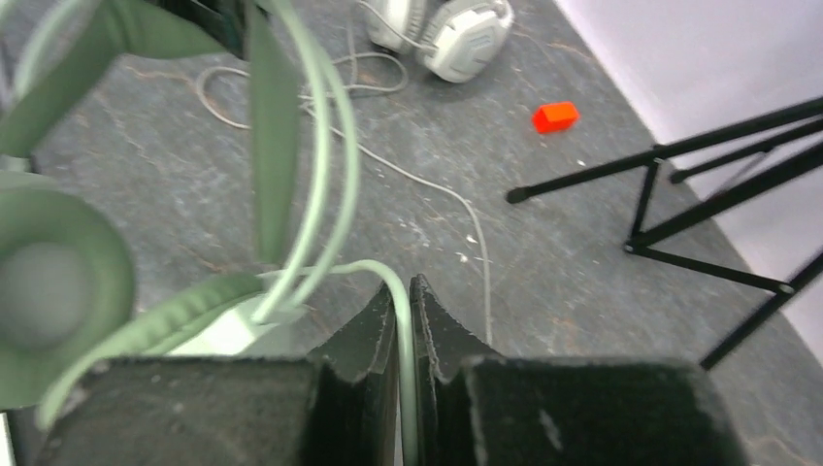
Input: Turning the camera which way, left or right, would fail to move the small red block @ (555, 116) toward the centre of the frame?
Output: Left
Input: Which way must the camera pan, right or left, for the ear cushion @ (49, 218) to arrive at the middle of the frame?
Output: Left
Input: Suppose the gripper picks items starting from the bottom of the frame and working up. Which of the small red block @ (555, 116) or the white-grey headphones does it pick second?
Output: The white-grey headphones
